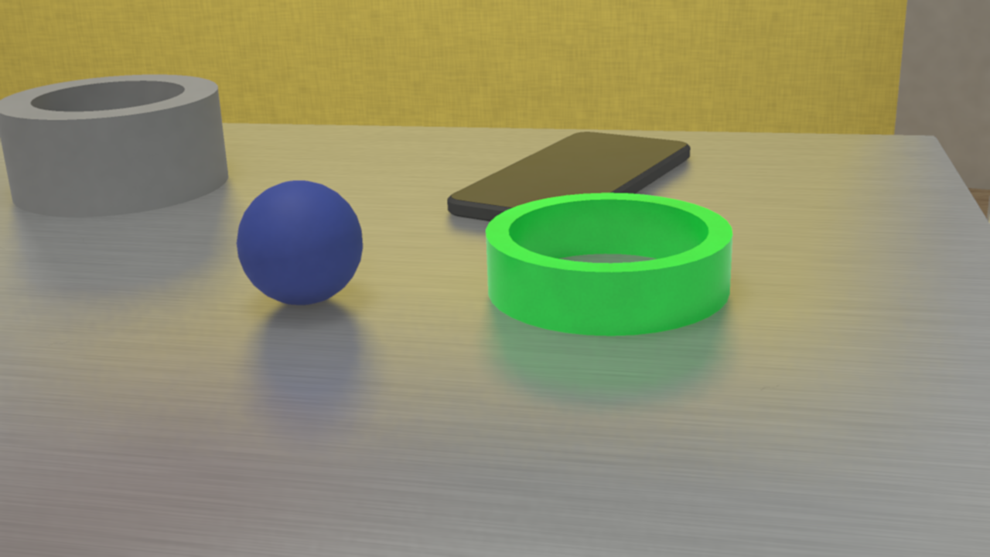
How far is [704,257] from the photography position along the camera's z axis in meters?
0.399

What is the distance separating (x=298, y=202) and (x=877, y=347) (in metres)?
0.209

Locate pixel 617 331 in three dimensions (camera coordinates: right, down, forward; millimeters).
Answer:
(43, 19, 396)

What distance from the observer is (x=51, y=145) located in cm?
53.6

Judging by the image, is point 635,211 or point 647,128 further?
point 647,128

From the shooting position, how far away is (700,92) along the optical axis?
0.906 m

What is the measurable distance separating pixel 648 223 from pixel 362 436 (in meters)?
0.180

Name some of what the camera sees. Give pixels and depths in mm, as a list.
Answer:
- ball (299, 242): 405 mm
- phone (571, 172): 563 mm

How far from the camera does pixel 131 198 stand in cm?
54.8

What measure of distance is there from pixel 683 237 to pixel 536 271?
0.274 ft

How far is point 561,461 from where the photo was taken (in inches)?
12.50

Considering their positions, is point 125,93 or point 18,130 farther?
point 125,93

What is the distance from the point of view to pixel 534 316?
405 mm

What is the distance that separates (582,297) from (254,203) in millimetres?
126

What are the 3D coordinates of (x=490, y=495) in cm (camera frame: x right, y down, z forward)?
(-0.1, 5.8, 30.2)

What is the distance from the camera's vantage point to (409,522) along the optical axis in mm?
291

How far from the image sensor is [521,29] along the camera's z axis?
3.008 ft

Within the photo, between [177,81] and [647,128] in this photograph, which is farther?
[647,128]
